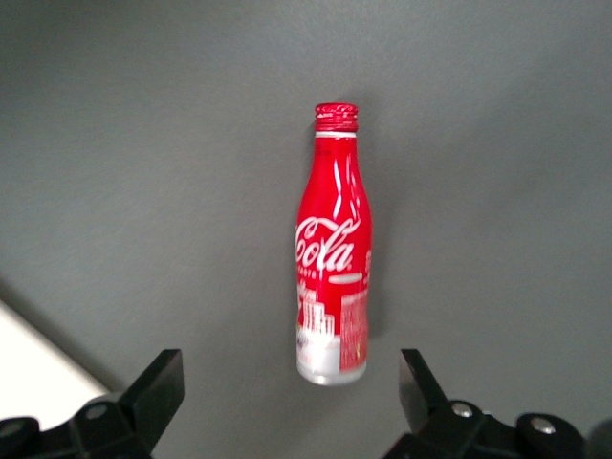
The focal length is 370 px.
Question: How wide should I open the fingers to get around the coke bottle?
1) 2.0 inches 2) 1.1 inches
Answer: 1

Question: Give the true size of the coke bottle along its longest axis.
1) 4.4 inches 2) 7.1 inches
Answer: 2

